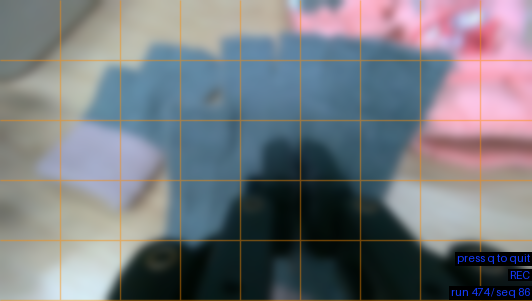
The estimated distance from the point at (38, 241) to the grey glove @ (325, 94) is 22.3 cm.
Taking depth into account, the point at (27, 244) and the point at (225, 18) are 26.1 cm apart.
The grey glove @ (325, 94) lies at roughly 10.6 cm from the camera.
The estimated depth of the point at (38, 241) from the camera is 19.4 cm.
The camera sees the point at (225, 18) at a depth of 29.1 cm.
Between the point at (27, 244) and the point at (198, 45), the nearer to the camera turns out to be the point at (27, 244).
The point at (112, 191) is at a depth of 18.7 cm.
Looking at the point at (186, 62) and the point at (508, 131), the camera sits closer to the point at (508, 131).
